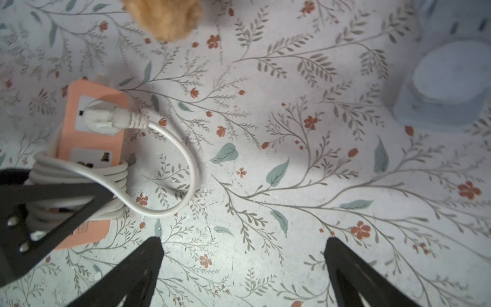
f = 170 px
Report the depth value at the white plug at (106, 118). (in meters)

Around 0.179 m

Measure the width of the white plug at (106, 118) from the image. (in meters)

Around 0.032 m

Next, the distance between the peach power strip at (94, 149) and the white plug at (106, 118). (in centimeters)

Around 3.5 cm

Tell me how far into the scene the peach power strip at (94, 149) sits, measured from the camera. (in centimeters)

Around 18.5 cm

